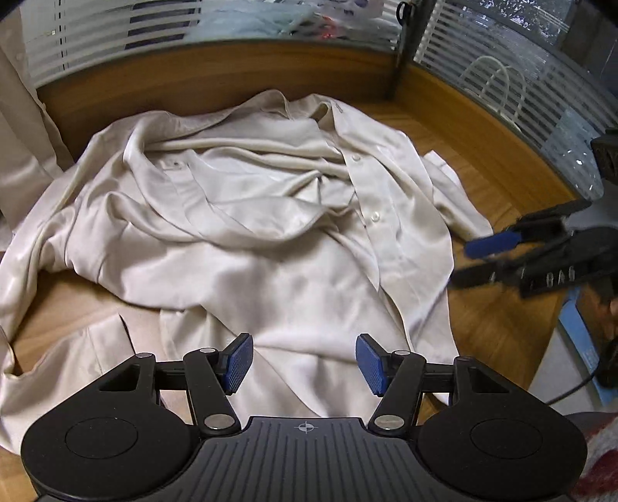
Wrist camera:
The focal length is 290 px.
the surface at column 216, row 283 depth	8in.
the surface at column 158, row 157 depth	11in.
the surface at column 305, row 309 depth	9in.
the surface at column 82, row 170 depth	9in.
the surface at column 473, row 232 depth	12in.
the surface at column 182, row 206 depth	10in.
